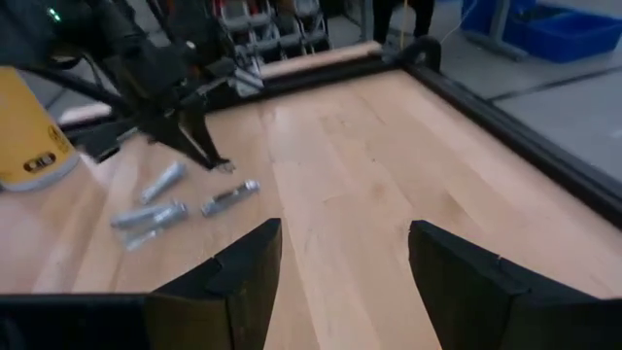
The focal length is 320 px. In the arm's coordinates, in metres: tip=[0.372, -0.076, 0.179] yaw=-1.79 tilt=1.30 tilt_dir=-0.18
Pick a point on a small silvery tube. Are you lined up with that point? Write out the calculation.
Small silvery tube: at (173, 173)
Going straight down, the gripper lands: below the image
Gap right in the image ≈ -0.235 m
Gap up in the image ≈ 0.290 m
Image right, in the arm's axes = (cos(yaw), sin(yaw)) = (cos(-1.79), sin(-1.79)) = (-0.217, -0.976)
Image up, in the arm's axes = (-sin(yaw), cos(yaw)) = (0.976, -0.217)
Move = gap right × image right + gap up × image up = -0.235 × (-0.217, -0.976) + 0.290 × (0.976, -0.217) = (0.334, 0.166) m
Goal = tip + move = (0.372, -0.076) + (0.334, 0.166) = (0.706, 0.090) m
Length of the move = √(0.334² + 0.166²) = 0.373 m
Lined up (within 0.02 m)? 0.373 ≥ 0.02, so no
